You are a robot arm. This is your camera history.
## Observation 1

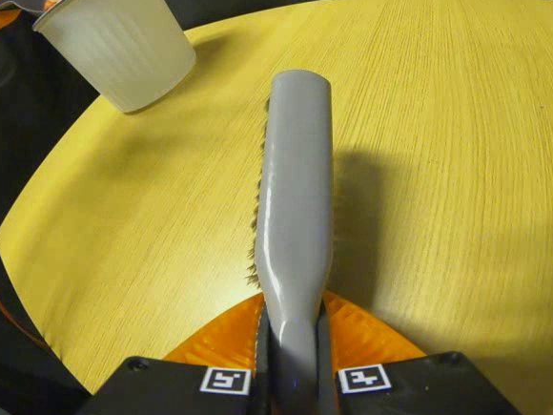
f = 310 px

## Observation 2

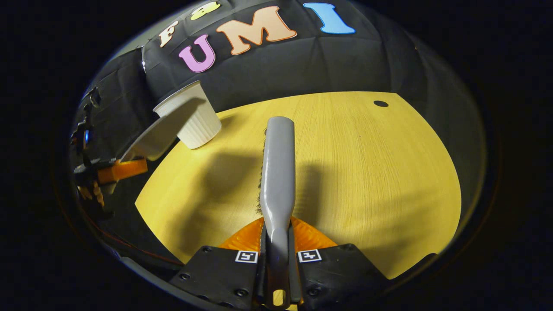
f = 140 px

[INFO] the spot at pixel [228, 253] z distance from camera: 7.1 centimetres
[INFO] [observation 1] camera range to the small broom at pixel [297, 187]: 12.7 centimetres
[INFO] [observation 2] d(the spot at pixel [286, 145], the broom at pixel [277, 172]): 3.4 centimetres
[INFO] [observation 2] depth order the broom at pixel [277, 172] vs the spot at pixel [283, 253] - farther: the broom at pixel [277, 172]
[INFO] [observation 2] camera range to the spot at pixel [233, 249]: 8.4 centimetres
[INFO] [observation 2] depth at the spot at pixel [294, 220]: 12.5 centimetres
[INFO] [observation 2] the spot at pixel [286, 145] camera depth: 13.6 centimetres
